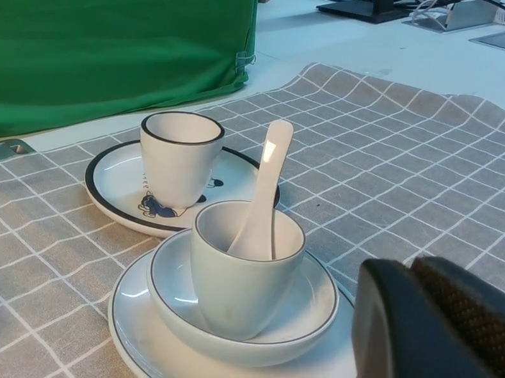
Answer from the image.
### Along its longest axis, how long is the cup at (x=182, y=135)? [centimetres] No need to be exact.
Approx. 9 cm.

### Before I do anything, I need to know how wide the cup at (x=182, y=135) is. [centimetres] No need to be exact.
Approx. 6 cm.

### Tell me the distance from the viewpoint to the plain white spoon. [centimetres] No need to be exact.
Approx. 39 cm.

